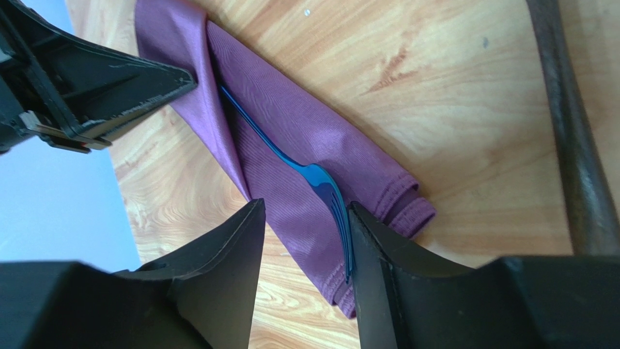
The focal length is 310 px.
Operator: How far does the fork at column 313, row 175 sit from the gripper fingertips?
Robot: 23 millimeters
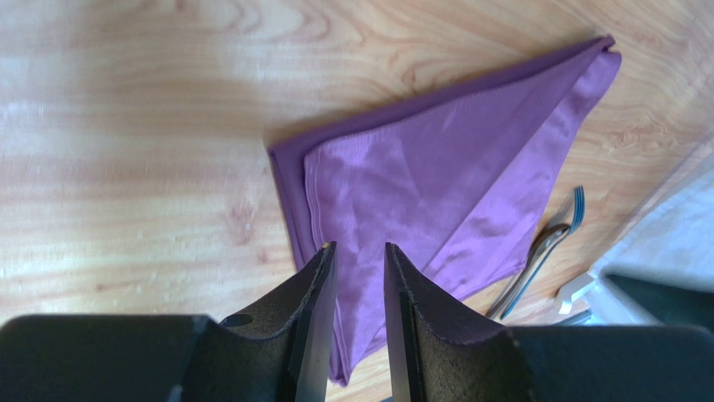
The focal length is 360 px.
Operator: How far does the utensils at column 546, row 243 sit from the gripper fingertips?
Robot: 319 millimeters
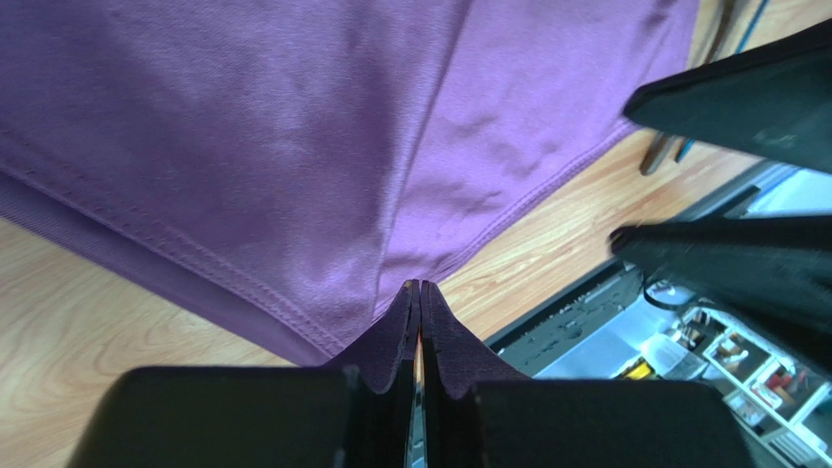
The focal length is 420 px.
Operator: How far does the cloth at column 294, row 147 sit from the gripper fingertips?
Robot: 64 millimeters
